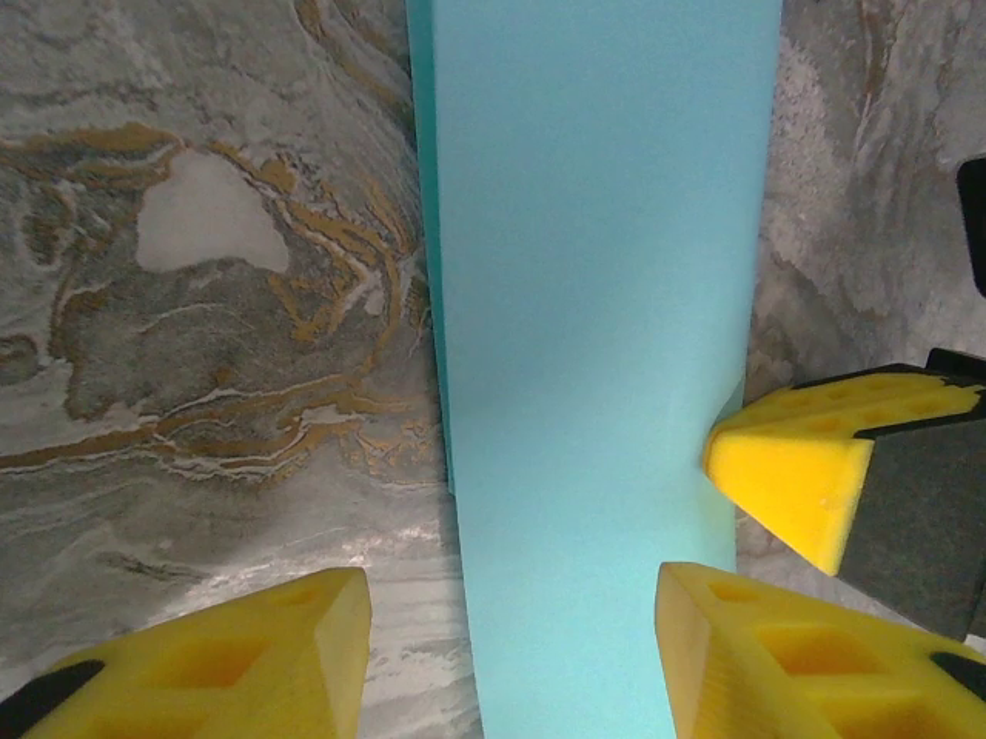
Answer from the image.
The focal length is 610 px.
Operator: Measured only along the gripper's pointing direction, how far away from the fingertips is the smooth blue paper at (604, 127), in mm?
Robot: 69 mm more.
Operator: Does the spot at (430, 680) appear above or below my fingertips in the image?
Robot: The spot at (430, 680) appears below the fingertips in the image.
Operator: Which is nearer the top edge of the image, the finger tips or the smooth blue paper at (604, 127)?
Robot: The smooth blue paper at (604, 127) is nearer the top of the image than the finger tips.
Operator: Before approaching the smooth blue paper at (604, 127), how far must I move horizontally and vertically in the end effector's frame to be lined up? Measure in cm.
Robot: You'd move 2.0 cm to the right and 6.3 cm up.
